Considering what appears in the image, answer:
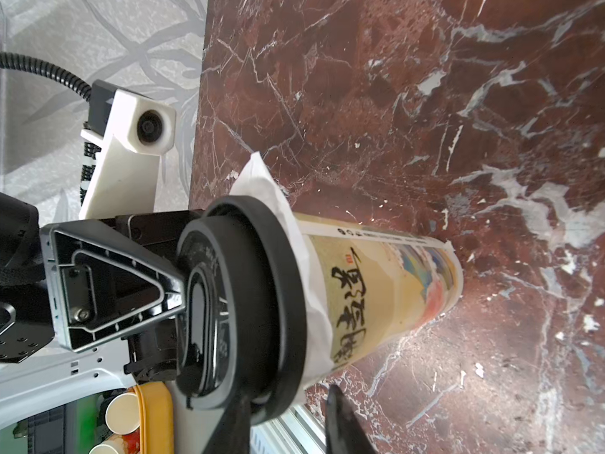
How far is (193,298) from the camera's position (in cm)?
12.0

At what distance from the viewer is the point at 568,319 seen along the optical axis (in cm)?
17.1

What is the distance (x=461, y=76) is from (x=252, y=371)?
23.8 centimetres

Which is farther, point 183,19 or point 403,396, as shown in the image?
point 183,19

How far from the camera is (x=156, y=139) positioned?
0.18 meters

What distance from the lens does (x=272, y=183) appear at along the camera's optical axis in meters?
0.11

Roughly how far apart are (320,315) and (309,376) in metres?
0.02

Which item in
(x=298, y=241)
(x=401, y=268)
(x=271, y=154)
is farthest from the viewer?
(x=271, y=154)

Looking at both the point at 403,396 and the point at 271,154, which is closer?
the point at 403,396

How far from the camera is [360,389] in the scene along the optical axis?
277mm

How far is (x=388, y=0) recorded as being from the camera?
0.27 metres

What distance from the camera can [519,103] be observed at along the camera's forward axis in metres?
0.19

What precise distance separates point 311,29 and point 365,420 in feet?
1.34

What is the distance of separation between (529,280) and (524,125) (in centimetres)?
9.2

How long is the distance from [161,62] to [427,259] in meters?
0.70

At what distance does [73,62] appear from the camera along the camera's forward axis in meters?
0.53

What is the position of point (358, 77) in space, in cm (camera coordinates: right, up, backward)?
(5.5, 14.0, -29.2)

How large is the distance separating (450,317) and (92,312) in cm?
23.7

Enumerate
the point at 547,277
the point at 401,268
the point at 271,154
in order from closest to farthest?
1. the point at 401,268
2. the point at 547,277
3. the point at 271,154

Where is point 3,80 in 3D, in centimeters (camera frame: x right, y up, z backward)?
(-53.4, 24.4, -47.5)

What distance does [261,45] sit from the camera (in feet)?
1.43

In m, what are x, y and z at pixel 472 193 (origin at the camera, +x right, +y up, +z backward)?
(0.121, 0.022, -0.212)

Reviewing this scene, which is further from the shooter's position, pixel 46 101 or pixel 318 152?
pixel 46 101
